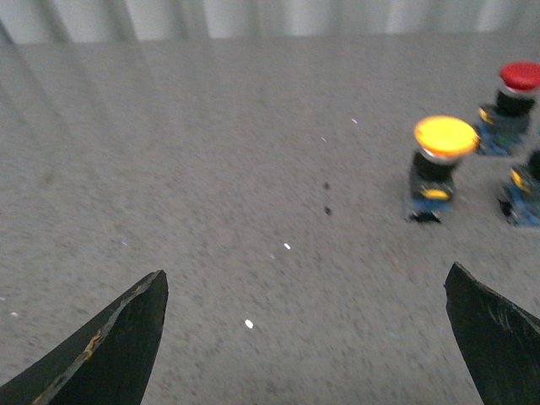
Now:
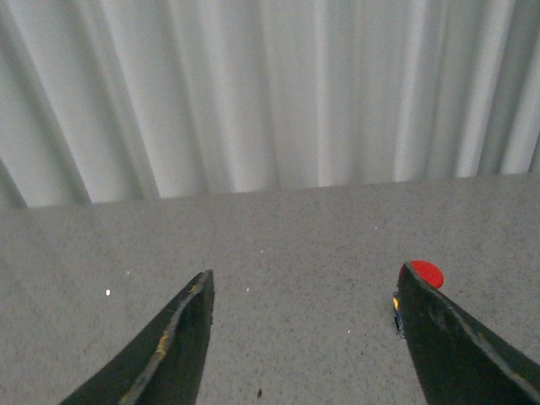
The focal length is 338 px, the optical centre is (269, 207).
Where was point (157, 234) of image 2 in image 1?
[213, 65]
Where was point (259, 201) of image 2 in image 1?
[322, 43]
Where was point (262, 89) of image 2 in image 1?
out of view
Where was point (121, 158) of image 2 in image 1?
out of view
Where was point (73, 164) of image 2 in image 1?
out of view
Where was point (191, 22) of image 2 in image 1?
out of view
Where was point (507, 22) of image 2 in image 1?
out of view
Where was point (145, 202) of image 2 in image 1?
[198, 42]
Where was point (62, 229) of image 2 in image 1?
[115, 60]
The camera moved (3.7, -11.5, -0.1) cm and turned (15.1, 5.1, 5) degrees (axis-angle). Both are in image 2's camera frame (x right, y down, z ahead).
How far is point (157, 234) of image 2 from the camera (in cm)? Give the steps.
Same point in image 1: (213, 65)
Lens distortion: small
Without the rotation = (213, 65) rotated by (-15.1, -5.1, -5) degrees = (179, 166)
Disparity in y = 166 - 234 = -68 px
Pixels from centre = 166 - 207 = -41 px
Depth = (focal length × move down - pixels from centre × move ahead) / disparity = (338 × (-11.5) - (-41) × (-0.1)) / (-68) = (-3887 - 4.1) / (-68) = -3891.1 / (-68) = 57.2 cm
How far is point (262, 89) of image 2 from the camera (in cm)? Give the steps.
Same point in image 1: out of view, so can't triangulate
Depth by eye ≈ 57.5 cm
